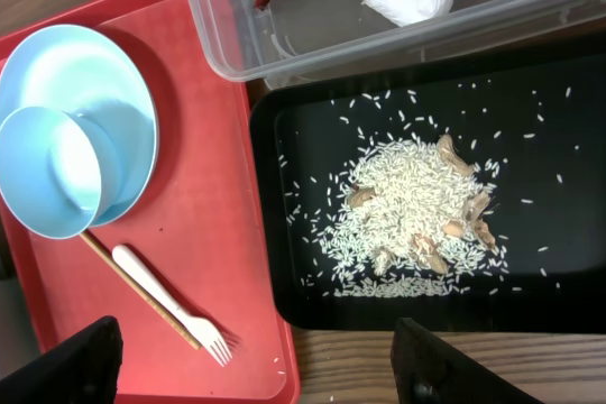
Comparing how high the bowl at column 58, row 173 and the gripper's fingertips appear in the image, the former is higher.
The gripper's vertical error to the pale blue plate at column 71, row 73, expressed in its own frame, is 1.5 in up.
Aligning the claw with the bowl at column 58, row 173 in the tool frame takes 8.0 in to the left and 2.2 in down.
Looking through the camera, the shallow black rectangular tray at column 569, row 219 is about 10.0 in away.
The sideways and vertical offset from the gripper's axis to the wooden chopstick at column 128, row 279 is 5.1 in to the left and 6.0 in down.
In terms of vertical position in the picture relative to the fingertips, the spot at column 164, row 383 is further down.
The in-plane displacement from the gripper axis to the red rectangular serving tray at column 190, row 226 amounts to 2.5 in to the left and 3.6 in down.
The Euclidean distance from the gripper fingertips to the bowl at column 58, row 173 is 13.6 in.
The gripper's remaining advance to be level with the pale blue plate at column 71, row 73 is 11.3 in.
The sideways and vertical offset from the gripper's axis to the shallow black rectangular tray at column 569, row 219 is 8.7 in to the right and 1.8 in down.
